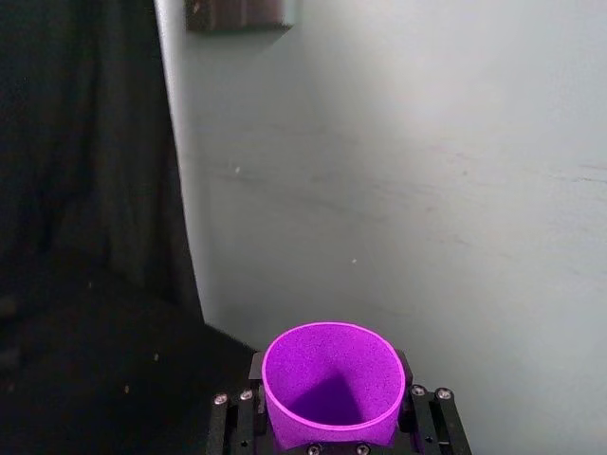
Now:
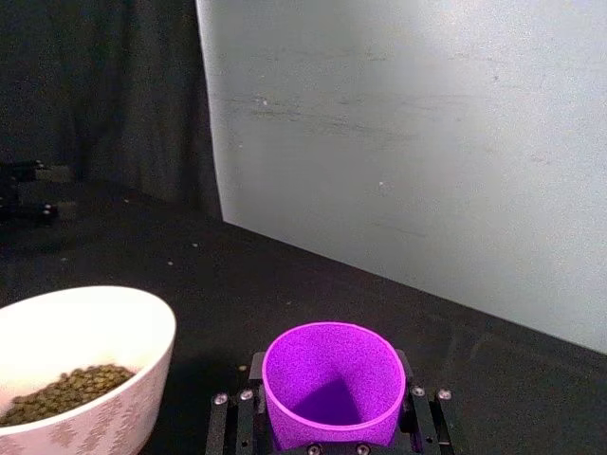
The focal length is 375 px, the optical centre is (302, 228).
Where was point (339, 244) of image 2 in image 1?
[313, 314]
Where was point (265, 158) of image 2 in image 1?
[238, 223]
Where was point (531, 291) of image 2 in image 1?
[503, 380]
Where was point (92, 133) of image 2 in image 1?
[57, 201]
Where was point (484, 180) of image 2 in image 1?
[455, 270]
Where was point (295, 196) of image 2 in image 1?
[269, 264]
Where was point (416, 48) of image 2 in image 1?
[387, 136]
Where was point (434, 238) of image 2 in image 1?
[408, 319]
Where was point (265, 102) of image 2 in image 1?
[237, 170]
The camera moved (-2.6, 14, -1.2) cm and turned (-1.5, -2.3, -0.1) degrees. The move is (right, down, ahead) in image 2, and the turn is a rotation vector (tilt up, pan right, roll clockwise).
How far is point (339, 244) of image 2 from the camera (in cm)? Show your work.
Same point in image 1: (313, 314)
Lens distortion: small
Corrected for the turn = (313, 314) rotated by (1.5, 2.3, 0.1) degrees = (328, 304)
Shift in y = 304 - 244 = 60 px
Pixels from centre = 304 - 228 = 76 px
Depth = (focal length * move down - pixels from centre * move ahead) / shift = (375 * 14 - 76 * (-1.2)) / 60 = (5250 - (-91.2)) / 60 = 5341.2 / 60 = 89.0 cm
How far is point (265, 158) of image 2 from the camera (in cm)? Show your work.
Same point in image 1: (238, 223)
Lens distortion: small
Corrected for the turn = (238, 223) rotated by (1.5, 2.3, 0.1) degrees = (253, 213)
Shift in y = 213 - 158 = 55 px
Pixels from centre = 213 - 228 = -15 px
Depth = (focal length * move down - pixels from centre * move ahead) / shift = (375 * 14 - (-15) * (-1.2)) / 55 = (5250 - 18) / 55 = 5232 / 55 = 95.1 cm
